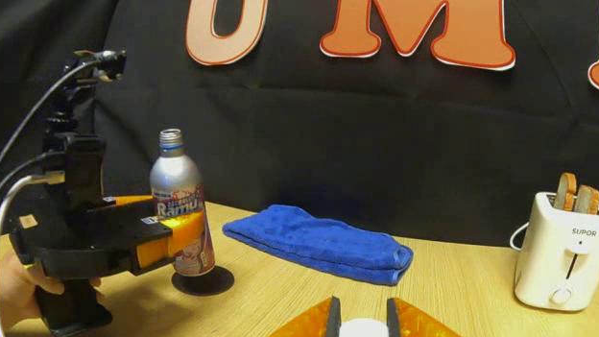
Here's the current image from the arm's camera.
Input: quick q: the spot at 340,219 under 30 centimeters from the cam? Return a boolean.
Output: False
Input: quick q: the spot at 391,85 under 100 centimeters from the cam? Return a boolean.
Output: True
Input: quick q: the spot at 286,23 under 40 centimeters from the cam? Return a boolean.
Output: False
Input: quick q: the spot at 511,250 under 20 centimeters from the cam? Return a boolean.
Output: False
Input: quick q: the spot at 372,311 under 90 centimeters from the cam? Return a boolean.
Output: True
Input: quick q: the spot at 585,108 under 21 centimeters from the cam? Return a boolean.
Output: False
